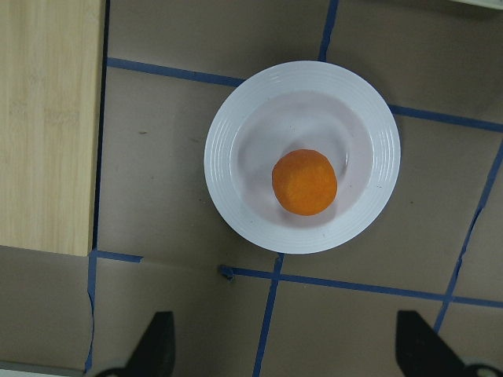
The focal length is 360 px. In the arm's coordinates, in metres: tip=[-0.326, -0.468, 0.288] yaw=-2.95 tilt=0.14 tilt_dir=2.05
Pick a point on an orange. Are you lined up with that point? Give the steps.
Orange: pixel (304, 181)
Spot straight below the gripper: (255, 180)
Error right in the picture: about 0.049 m
Error up in the picture: about 0.011 m
Picture right, in the arm's axes = (cos(yaw), sin(yaw)) = (cos(-2.95), sin(-2.95)) = (-0.982, -0.190)
Picture up, in the arm's axes = (-sin(yaw), cos(yaw)) = (0.190, -0.982)
Move = error right * picture right + error up * picture up = 0.049 * (-0.982, -0.190) + 0.011 * (0.190, -0.982) = (-0.046, -0.020) m
Target = tip + move = (-0.326, -0.468) + (-0.046, -0.020) = (-0.372, -0.488) m
Distance to move = sqrt((-0.046)^2 + (-0.020)^2) = 0.050 m
Lined up (within 0.02 m)? 0.050 >= 0.02, so no
